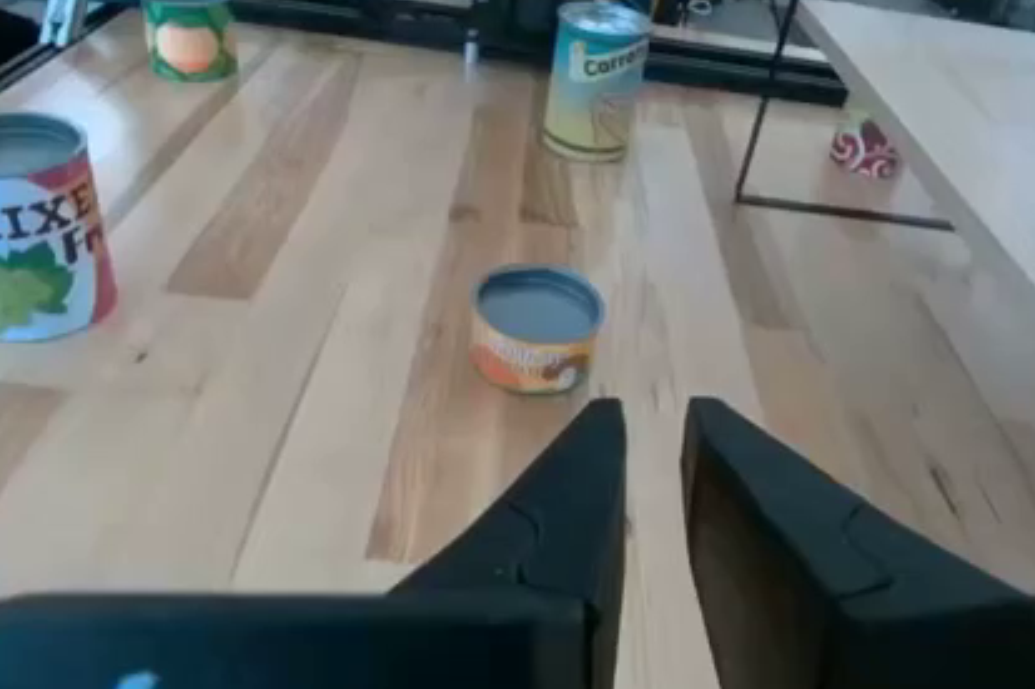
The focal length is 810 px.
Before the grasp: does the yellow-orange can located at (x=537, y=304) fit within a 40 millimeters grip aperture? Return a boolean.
False
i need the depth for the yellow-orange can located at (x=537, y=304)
395 millimeters.
